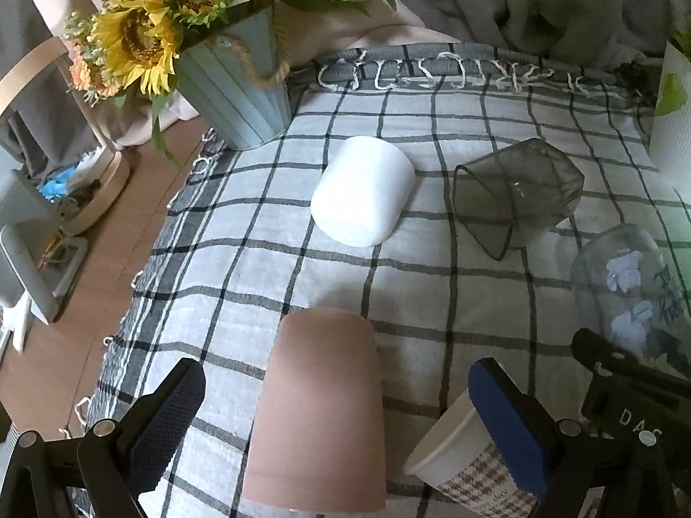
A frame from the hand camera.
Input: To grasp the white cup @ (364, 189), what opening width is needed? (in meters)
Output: Best guess: 0.064 meters.
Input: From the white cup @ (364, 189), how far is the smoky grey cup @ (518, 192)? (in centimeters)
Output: Estimated: 10.8 centimeters.
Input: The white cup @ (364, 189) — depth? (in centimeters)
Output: Around 21.4 centimeters.
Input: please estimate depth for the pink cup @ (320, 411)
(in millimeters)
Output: Maybe 137 millimeters.
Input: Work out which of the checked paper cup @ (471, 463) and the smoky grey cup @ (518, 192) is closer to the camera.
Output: The checked paper cup is closer.
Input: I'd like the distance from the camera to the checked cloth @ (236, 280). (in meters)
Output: 0.263 meters, roughly.
